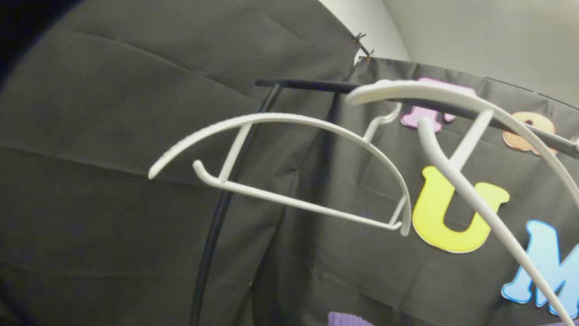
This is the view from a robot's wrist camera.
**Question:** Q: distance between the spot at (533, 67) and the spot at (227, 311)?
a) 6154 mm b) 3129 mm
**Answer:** b

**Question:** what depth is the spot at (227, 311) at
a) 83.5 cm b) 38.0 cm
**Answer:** a

